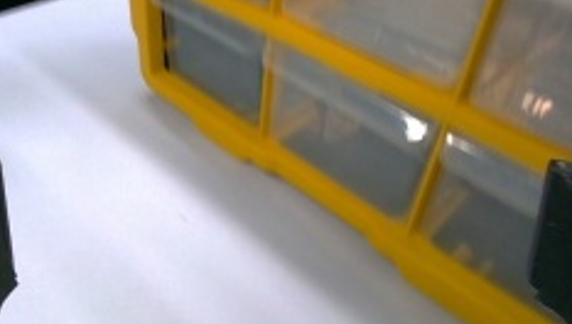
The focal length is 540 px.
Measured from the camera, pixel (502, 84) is 9.9 inches away.
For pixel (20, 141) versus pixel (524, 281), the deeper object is pixel (20, 141).
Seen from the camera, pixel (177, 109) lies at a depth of 17.4 inches.
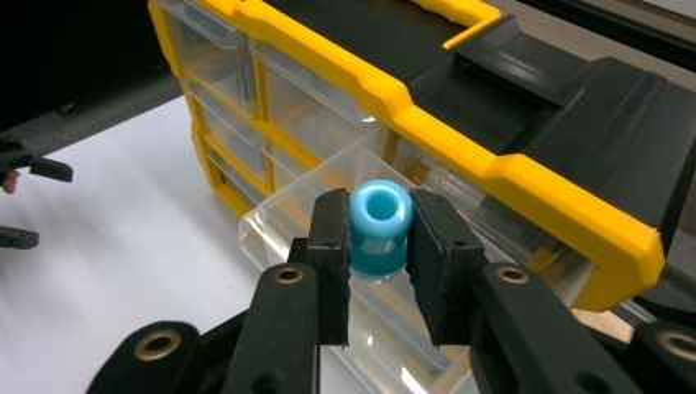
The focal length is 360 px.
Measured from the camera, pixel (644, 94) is 7.8 inches away.
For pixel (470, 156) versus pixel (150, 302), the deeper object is pixel (150, 302).
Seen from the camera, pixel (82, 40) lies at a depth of 47.3 inches.
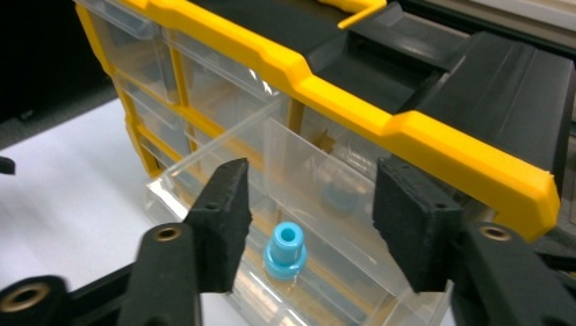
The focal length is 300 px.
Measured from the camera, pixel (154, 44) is 9.1 inches away.
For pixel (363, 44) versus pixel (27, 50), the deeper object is pixel (27, 50).
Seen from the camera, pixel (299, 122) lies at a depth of 7.8 inches.
